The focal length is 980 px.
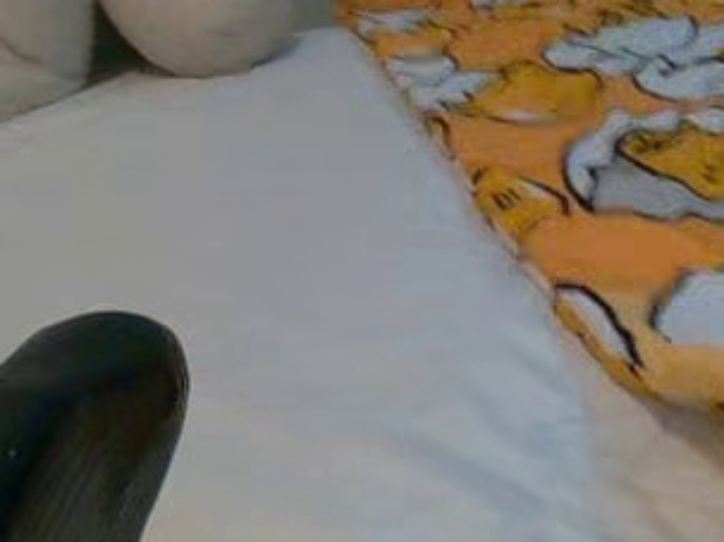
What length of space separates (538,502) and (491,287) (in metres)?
0.189

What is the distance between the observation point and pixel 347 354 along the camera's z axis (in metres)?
0.529

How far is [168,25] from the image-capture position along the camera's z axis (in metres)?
1.048

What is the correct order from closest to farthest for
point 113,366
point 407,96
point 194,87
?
point 113,366 → point 407,96 → point 194,87

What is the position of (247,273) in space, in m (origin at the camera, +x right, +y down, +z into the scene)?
(-0.073, 0.002, 0.636)

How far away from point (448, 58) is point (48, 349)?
91.1 cm

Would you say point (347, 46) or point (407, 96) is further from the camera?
point (347, 46)

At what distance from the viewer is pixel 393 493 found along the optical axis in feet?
1.381

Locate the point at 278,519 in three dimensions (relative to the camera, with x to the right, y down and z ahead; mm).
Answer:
(-35, 106, 417)

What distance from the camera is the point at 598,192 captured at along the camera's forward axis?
24.96 inches

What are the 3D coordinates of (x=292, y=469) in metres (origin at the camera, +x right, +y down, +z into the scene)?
(-0.031, 0.090, 0.446)

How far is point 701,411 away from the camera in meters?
0.433

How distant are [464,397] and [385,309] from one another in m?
0.105

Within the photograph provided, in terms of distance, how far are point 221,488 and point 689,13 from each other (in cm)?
77.3

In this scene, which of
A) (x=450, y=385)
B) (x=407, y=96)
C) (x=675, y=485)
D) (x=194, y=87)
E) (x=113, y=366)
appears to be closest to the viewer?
(x=113, y=366)

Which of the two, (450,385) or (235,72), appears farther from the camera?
(235,72)

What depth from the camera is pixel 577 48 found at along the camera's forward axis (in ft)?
3.068

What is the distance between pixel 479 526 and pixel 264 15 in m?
0.790

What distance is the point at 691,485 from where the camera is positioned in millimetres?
393

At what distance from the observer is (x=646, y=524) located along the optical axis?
378 mm

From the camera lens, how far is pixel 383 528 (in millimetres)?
402

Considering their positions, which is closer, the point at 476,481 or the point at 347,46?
the point at 476,481

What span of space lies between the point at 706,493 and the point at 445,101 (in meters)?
0.525
